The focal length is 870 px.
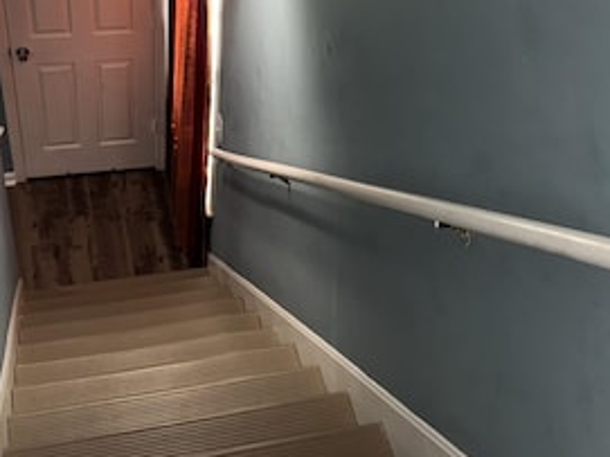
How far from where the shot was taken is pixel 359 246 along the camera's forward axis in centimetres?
234

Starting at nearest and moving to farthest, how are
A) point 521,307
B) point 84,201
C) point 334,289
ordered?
point 521,307 < point 334,289 < point 84,201

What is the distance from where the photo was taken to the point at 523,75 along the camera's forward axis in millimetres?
1478

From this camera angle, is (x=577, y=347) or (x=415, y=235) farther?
(x=415, y=235)

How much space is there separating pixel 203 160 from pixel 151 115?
1.17m

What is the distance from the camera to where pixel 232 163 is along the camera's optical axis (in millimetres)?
3698

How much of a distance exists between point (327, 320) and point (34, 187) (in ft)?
11.3

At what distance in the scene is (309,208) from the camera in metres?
2.76

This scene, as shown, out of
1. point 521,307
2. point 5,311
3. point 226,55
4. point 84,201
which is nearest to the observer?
point 521,307

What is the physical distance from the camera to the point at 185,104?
4.63 metres

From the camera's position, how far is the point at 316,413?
8.05 feet

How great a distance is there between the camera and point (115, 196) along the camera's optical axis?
561 centimetres

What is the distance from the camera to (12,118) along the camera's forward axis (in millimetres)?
5354

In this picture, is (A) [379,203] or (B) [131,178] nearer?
(A) [379,203]

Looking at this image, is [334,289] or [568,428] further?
[334,289]

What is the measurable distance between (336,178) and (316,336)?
2.36 ft

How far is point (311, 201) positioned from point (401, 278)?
71 cm

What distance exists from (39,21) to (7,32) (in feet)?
0.65

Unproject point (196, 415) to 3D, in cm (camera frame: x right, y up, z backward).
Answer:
(-31, -53, -255)

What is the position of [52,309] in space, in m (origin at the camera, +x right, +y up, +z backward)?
(-1.22, -0.39, -4.20)

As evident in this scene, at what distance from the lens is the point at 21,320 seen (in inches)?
151

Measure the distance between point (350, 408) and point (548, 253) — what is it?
3.83 ft

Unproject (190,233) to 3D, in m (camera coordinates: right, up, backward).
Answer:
(-0.67, -0.02, -5.01)
